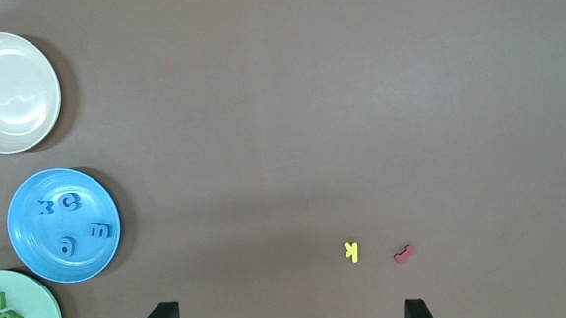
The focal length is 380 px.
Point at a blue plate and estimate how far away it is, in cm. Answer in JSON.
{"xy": [62, 219], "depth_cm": 66.3}
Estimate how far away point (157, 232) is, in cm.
66.0
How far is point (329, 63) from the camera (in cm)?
61.4
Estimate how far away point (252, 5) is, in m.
0.613
